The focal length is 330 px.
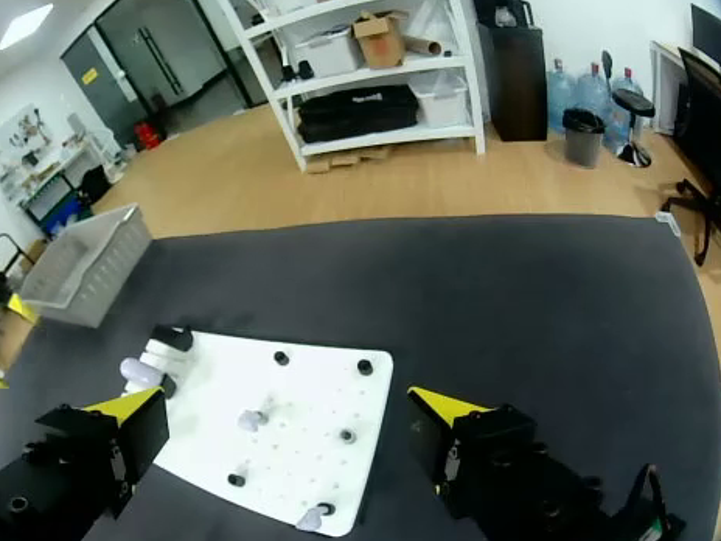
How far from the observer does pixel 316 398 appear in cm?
26.6

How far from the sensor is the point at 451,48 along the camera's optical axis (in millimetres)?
1500

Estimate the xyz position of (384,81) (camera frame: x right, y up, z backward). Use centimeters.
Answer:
(20.1, 119.5, -185.4)

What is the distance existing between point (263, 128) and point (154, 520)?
3192mm

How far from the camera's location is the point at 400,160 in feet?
6.20

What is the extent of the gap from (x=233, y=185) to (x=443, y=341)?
7.443ft

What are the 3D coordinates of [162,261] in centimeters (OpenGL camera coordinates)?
(-32.8, 1.6, -47.9)

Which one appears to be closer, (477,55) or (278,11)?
(278,11)

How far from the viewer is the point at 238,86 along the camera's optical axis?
3.23 metres

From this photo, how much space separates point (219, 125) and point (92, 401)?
3868mm

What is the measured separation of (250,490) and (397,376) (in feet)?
0.52

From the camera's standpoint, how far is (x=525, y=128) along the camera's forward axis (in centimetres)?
169.6

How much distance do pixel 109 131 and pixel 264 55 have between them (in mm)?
2657

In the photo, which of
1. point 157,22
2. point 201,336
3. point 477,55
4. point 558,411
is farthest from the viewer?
point 157,22

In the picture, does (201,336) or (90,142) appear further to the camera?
(90,142)

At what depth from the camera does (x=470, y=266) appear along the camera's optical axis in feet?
1.09

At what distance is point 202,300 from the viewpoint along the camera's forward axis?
389mm

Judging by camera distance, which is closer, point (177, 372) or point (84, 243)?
point (177, 372)

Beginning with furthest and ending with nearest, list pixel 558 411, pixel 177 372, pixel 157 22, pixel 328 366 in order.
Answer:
1. pixel 157 22
2. pixel 177 372
3. pixel 328 366
4. pixel 558 411

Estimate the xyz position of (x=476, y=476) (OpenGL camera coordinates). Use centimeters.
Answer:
(3.1, -5.0, -6.6)

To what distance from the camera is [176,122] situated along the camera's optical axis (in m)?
3.61

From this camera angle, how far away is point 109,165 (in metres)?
3.31

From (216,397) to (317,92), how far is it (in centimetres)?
215.0
